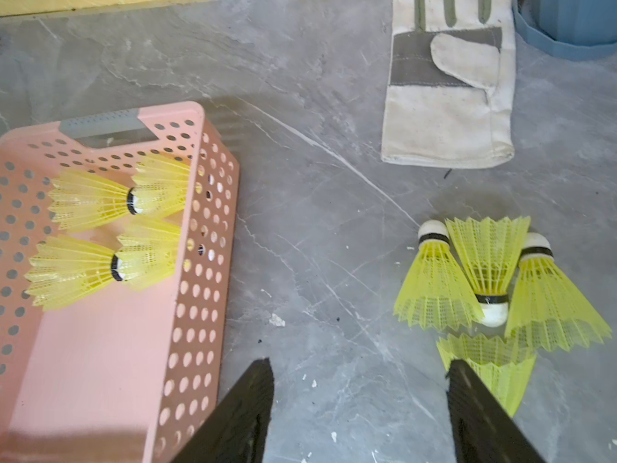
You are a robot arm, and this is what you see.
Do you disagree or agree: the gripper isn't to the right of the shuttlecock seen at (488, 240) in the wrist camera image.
agree
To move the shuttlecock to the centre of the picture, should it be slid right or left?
left
